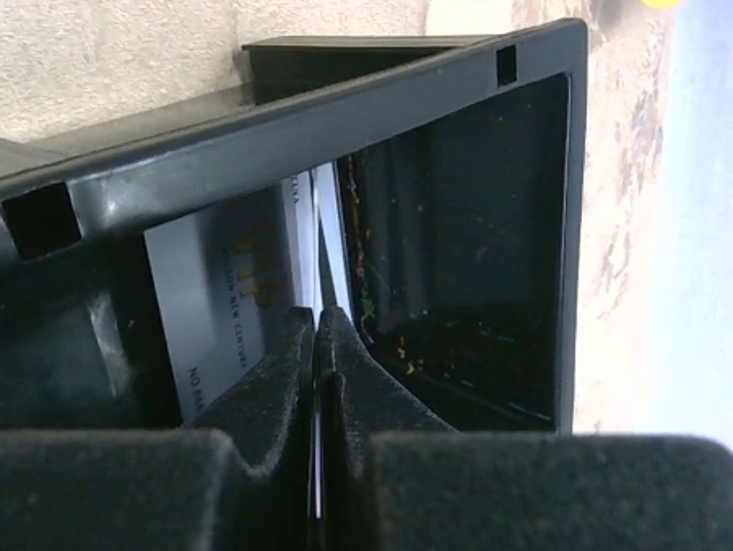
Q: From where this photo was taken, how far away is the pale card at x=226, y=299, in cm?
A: 17.2 centimeters
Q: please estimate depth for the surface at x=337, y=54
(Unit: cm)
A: 13.6 centimeters
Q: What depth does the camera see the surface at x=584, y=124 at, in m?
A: 0.149 meters
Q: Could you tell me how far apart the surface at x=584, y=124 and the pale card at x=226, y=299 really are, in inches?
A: 3.9 inches
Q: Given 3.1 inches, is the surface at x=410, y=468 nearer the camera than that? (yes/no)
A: yes
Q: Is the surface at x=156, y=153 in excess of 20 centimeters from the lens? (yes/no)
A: no
